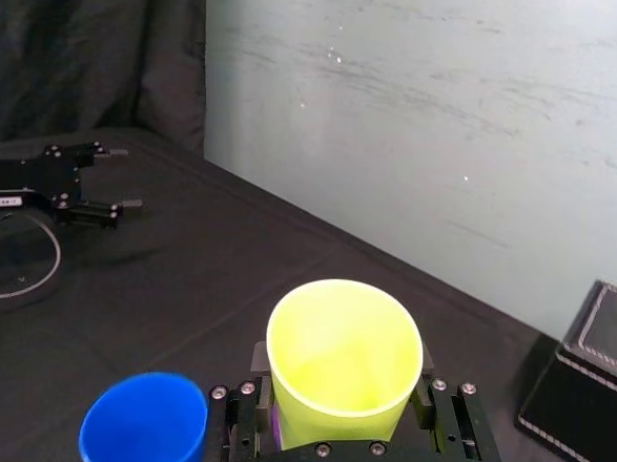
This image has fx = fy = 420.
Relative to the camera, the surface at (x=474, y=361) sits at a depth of 15.8 inches.
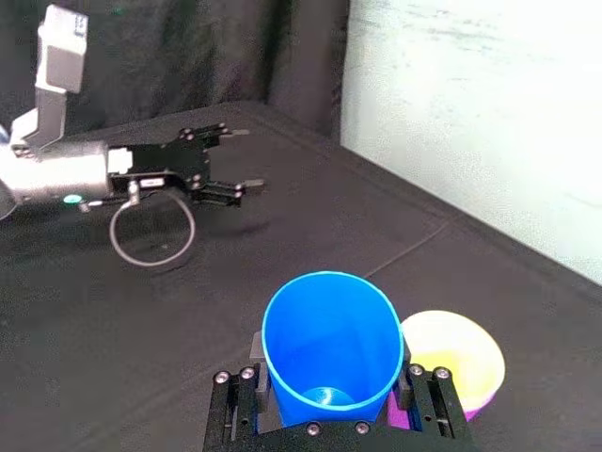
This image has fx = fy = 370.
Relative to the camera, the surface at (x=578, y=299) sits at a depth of 15.1 inches.
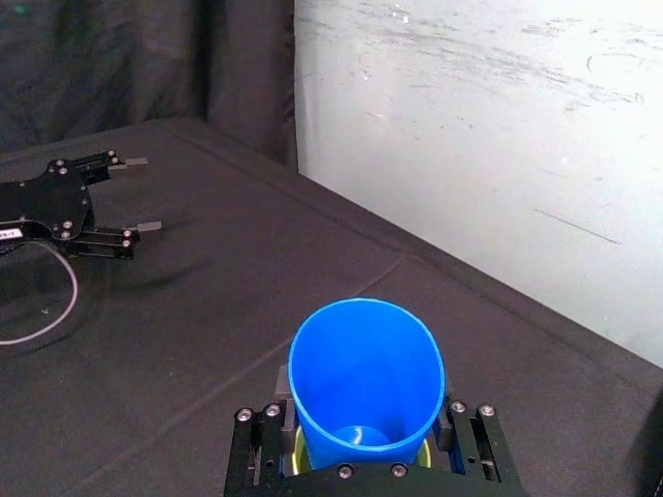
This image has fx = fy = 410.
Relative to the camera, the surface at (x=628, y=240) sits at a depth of 21.8 inches.
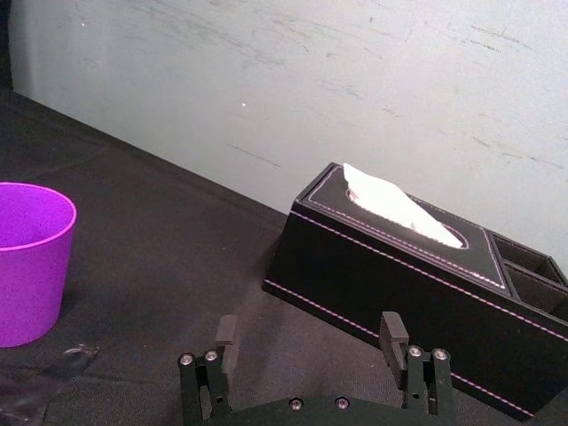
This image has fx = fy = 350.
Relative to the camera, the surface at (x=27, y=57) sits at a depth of 32.6 inches.
